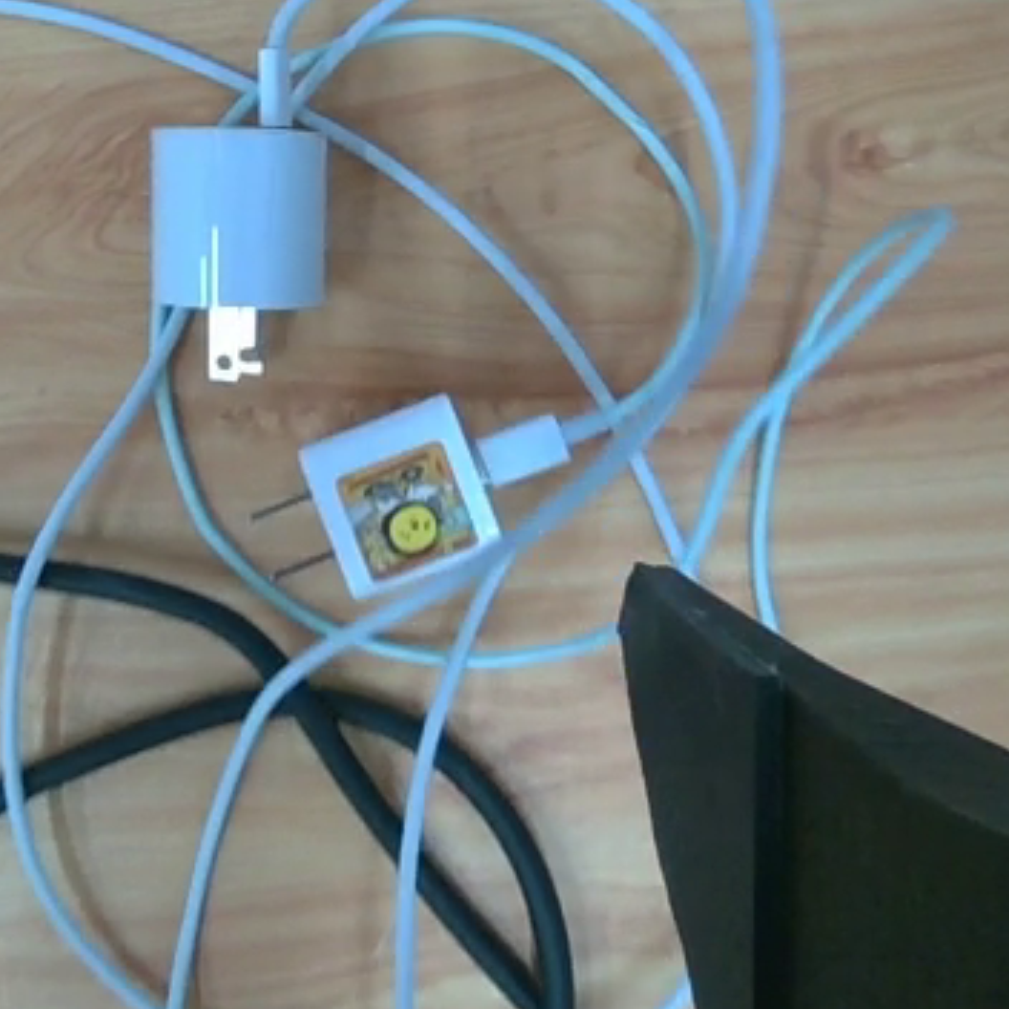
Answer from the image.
Tell me if the plug at (242,179) would slide into a 3 inches opening without touching the sides.
A) No
B) Yes
B
